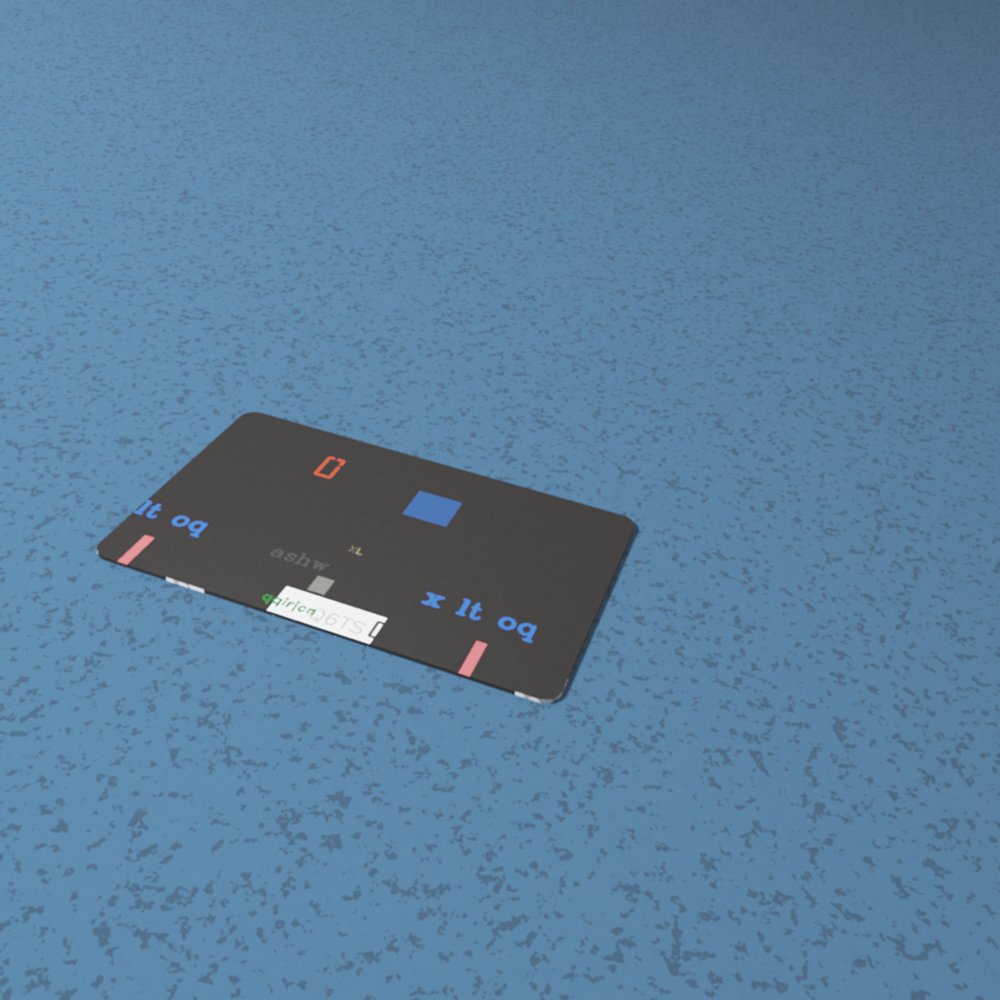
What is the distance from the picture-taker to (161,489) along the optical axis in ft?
0.69

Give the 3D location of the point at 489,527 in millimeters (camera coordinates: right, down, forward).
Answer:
(-2, 5, 209)

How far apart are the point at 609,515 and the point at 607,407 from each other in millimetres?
43

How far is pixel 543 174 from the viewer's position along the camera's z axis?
37.2 cm

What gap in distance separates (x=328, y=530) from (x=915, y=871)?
11.2 cm

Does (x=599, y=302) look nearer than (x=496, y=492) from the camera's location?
No

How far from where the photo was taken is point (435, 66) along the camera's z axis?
46.8 cm

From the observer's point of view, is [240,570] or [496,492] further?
[496,492]

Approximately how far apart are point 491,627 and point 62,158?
243 mm

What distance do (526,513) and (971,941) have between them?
0.10m

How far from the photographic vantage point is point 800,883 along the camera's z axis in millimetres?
152

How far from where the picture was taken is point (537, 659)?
181mm

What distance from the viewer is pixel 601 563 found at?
0.20 metres

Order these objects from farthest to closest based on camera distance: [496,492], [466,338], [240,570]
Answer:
[466,338], [496,492], [240,570]

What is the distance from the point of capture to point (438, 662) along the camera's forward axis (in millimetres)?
179

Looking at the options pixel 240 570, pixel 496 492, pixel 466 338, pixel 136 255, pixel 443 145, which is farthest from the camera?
pixel 443 145

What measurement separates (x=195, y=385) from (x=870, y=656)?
150 millimetres

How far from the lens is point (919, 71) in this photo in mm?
541

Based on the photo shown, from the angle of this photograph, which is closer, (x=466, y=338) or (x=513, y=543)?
(x=513, y=543)

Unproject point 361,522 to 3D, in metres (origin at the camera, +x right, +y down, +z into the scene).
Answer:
(-0.026, 0.004, 0.207)

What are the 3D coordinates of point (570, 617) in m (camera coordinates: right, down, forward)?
(0.012, 0.020, 0.191)

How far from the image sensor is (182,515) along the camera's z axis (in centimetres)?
20.3

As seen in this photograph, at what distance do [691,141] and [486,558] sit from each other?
0.888ft
